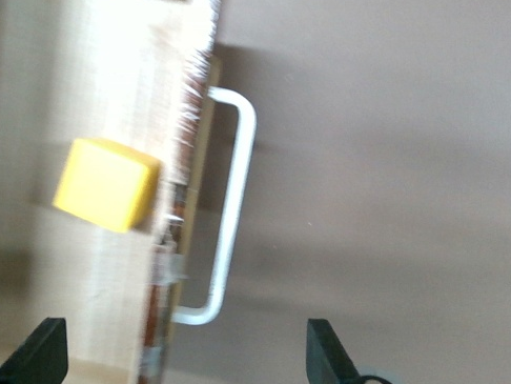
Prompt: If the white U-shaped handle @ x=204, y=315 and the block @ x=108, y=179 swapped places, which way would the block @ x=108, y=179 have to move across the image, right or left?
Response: Right

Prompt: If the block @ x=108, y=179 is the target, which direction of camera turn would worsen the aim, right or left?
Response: Right

